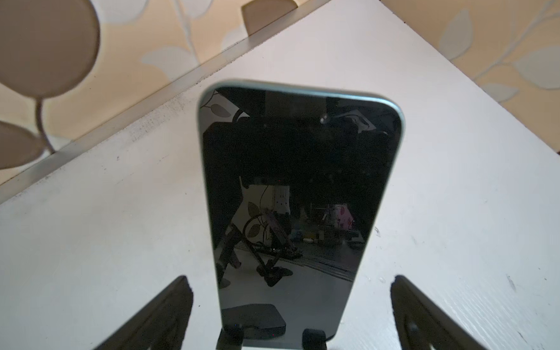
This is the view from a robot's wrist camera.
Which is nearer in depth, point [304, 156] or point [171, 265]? Point [304, 156] is nearer the lens.
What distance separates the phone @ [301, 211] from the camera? About 8.9 cm.
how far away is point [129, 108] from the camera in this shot About 27.3 cm from the camera.
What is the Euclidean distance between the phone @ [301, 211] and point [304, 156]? Roughly 2.4 cm in a straight line.
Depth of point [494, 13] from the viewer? Looks like 26.8 cm.
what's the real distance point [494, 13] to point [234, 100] Approximately 41.4 cm.
